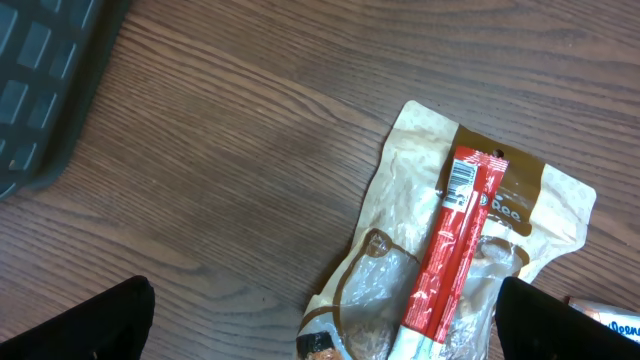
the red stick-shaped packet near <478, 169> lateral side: right
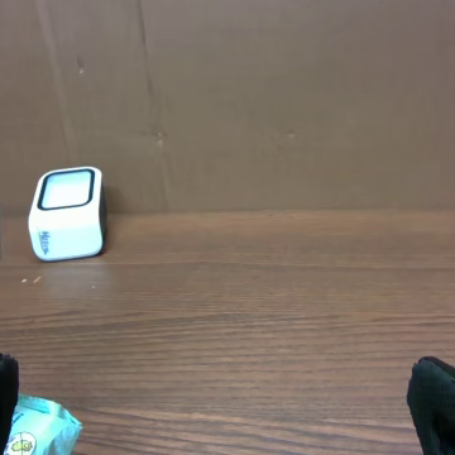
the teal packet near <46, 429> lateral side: left
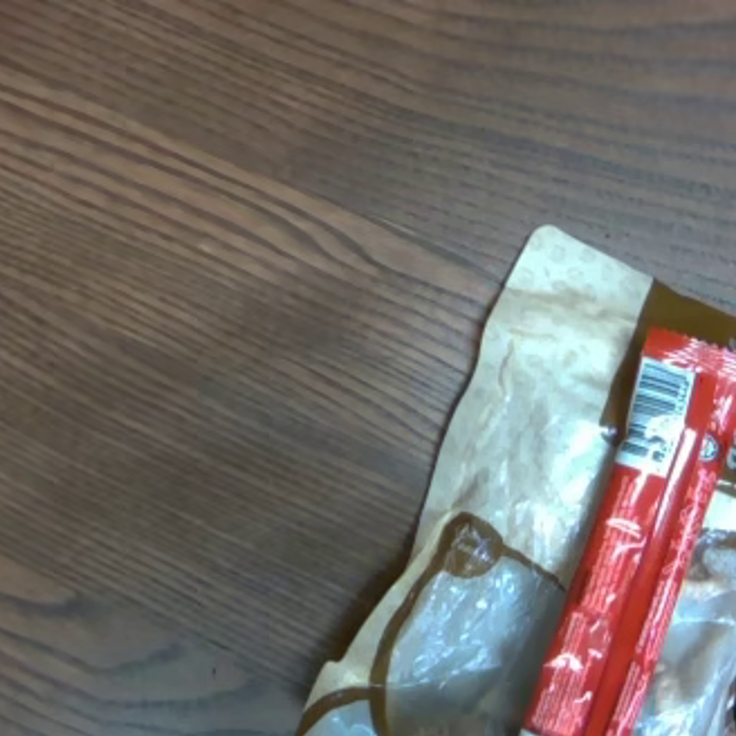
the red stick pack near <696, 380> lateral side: right
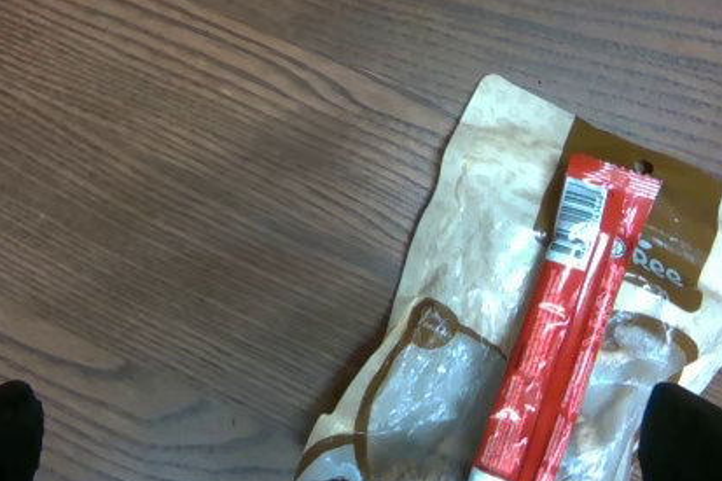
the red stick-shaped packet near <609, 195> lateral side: right
